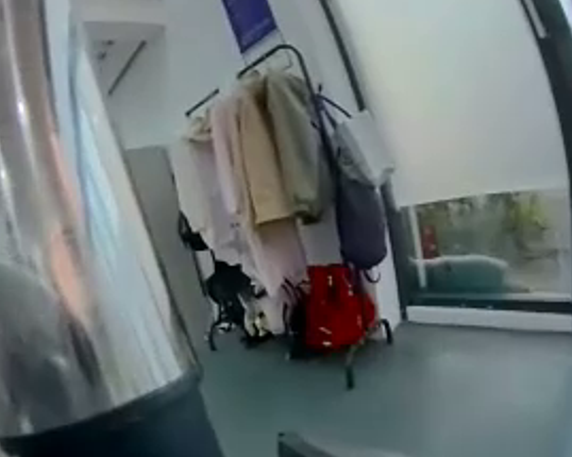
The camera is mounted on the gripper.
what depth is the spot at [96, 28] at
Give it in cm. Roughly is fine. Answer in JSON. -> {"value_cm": 175}
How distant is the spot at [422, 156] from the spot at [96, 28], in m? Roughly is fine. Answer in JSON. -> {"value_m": 2.06}
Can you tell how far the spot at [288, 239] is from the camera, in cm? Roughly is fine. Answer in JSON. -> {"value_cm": 159}
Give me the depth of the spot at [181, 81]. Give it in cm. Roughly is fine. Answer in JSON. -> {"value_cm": 210}
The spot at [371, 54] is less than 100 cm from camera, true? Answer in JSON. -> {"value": false}
